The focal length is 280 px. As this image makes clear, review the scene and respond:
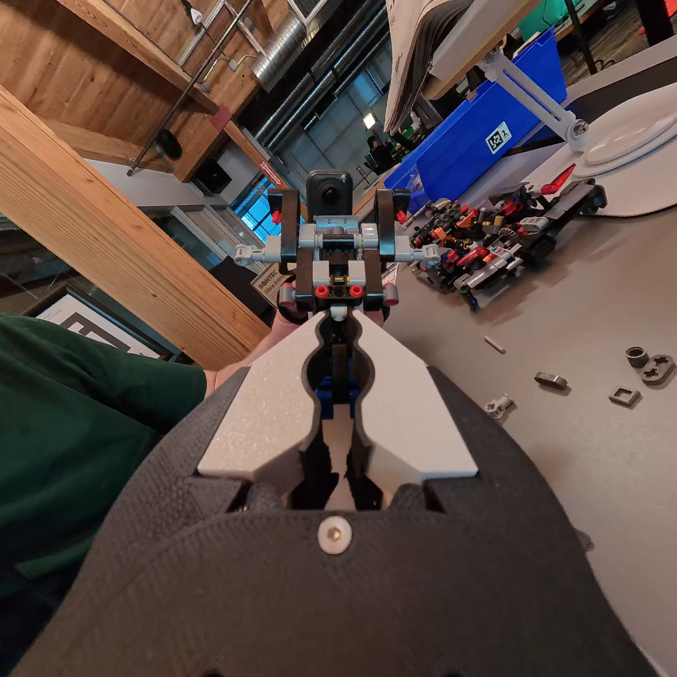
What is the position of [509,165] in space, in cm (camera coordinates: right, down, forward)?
(27.5, -27.9, 45.8)

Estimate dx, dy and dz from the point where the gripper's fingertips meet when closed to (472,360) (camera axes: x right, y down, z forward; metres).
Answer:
(0.103, 0.032, 0.066)

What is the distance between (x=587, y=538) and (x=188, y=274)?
0.916m

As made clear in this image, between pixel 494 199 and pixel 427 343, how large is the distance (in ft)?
0.546

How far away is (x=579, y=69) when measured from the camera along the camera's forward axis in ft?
8.040

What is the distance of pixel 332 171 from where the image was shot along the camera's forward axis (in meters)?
0.272

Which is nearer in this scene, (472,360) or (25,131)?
(472,360)

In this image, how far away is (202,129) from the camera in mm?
4570

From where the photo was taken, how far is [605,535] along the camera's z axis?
0.107 metres

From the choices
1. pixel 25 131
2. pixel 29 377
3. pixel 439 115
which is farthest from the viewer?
pixel 439 115

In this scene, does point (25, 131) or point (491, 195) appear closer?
point (491, 195)

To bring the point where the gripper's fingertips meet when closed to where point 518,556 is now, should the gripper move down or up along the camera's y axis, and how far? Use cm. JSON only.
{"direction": "down", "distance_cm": 5.1}

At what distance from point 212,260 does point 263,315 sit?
13.262 ft

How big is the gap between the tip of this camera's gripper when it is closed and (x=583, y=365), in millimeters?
137

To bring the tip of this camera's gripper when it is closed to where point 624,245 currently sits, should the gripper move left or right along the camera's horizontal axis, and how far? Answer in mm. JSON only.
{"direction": "right", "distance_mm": 194}

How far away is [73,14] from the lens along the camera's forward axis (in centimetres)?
239.5

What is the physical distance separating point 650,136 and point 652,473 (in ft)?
0.944

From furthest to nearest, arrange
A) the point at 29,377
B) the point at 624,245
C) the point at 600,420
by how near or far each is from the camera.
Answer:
1. the point at 29,377
2. the point at 624,245
3. the point at 600,420

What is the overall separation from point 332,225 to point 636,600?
0.193 m

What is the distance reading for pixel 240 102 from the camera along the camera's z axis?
438.7 centimetres

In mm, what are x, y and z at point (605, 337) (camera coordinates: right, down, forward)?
(149, 0, 159)

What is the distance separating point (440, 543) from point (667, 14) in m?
2.890

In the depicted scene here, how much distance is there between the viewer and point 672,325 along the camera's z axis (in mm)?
140

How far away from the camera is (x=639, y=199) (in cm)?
20.8

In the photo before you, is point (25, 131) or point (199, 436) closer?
point (199, 436)

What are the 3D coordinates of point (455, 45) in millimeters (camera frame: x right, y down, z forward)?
(106, -265, 257)

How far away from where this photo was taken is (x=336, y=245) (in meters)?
0.153
